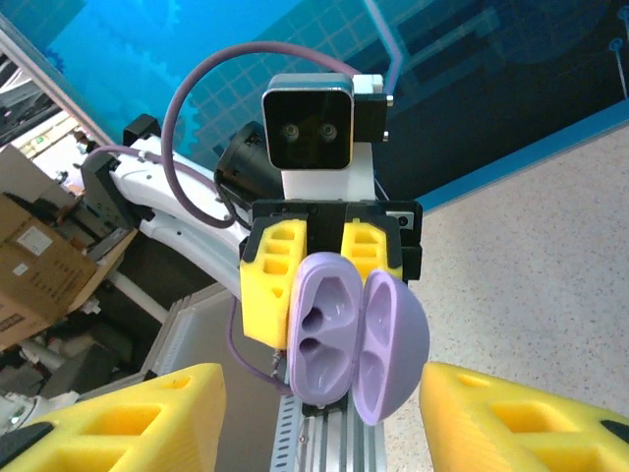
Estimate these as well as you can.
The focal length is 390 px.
Euclidean the surface at (410, 181)–the surface at (127, 319): 209.4 cm.
the surface at (295, 445) ↔ the surface at (300, 253) distance: 44.4 cm.
deeper object, the surface at (116, 255) vs the surface at (127, 319): The surface at (127, 319).
the surface at (300, 253) vs the surface at (295, 445) closest: The surface at (300, 253).
farther from lens, the surface at (410, 181) or the surface at (18, 352): The surface at (18, 352).
the surface at (236, 378) observed depth: 69.5 cm.
